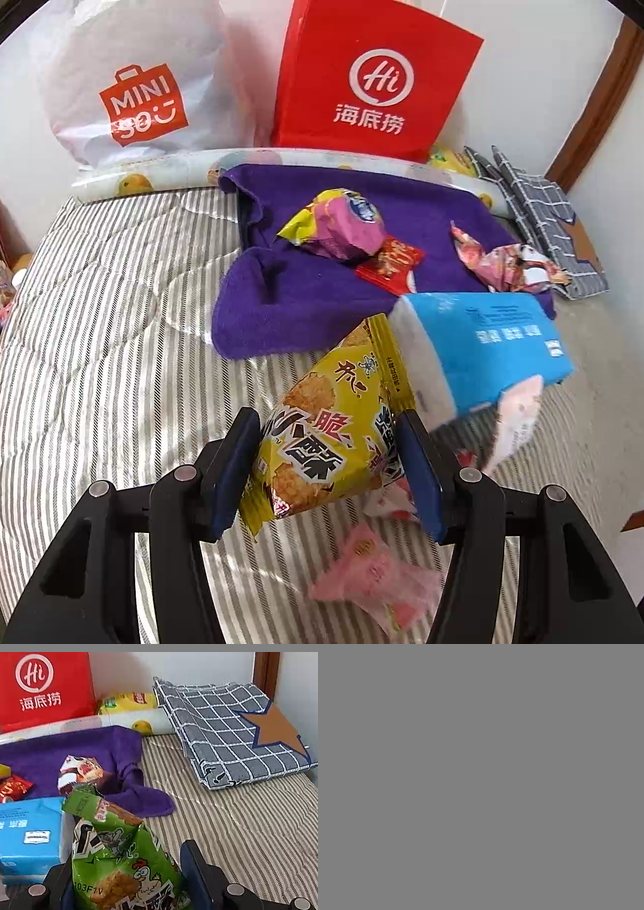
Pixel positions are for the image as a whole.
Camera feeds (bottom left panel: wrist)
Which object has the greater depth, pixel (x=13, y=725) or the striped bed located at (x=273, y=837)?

Pixel (x=13, y=725).

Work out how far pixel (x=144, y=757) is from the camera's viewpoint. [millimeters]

~417 mm.

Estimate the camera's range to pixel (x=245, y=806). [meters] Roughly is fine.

~0.32 m.

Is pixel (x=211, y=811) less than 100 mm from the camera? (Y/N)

N.

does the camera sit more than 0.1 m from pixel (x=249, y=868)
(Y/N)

Y.

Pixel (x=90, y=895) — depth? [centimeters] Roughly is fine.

~8 cm.

